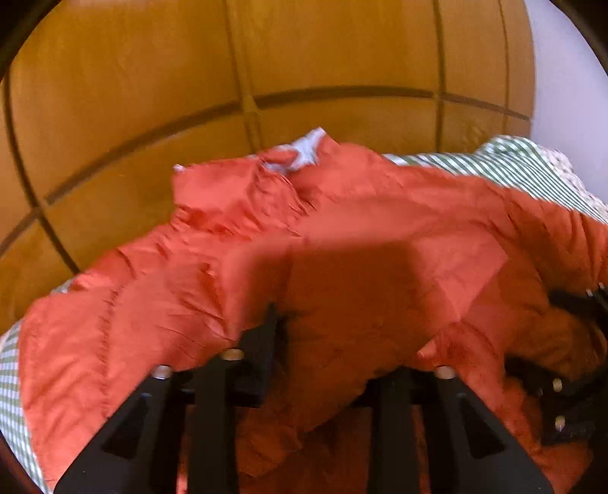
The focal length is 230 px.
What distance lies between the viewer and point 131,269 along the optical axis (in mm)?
191

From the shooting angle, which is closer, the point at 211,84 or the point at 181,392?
the point at 181,392

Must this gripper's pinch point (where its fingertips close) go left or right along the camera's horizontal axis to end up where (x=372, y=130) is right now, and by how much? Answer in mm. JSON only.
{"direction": "right", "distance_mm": 123}

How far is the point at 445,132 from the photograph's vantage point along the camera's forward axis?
424mm

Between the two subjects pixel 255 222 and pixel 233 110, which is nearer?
pixel 255 222

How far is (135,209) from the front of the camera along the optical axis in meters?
0.29

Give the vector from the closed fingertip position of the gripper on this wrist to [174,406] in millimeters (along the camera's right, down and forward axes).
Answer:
(-41, 12, -77)

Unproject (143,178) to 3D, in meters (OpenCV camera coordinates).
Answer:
(-0.239, -0.117, 0.274)

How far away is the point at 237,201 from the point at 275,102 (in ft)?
0.66

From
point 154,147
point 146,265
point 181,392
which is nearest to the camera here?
point 181,392

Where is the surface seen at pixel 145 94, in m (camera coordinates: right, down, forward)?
(-0.213, -0.219, 0.203)

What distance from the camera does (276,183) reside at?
0.682 feet

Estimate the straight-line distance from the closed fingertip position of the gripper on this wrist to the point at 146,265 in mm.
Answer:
174

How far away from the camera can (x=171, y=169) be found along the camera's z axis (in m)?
0.29

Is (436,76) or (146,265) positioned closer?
(146,265)

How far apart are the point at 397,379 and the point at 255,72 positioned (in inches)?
14.42

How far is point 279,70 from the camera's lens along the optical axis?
25.9 cm

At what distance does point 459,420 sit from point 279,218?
19.6cm

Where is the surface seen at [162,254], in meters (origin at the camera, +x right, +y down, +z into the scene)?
(-0.145, -0.002, 0.208)

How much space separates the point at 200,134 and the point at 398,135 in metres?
0.36

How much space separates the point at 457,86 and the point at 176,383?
0.67 m

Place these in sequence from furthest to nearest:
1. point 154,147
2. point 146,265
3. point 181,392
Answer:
point 154,147 > point 146,265 > point 181,392

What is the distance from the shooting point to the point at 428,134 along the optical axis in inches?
16.19

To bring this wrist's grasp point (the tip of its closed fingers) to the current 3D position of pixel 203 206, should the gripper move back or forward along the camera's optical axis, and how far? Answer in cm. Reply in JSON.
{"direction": "forward", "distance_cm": 7.9}

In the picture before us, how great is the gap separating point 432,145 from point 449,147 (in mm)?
77

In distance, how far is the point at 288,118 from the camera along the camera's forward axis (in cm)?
31.3

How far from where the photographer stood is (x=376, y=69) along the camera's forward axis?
0.30 metres
